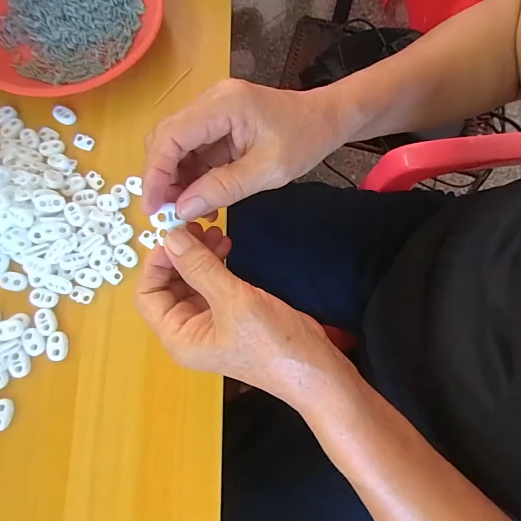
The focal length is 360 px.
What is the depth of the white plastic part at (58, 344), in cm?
28.6
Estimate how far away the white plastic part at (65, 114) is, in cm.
34.3
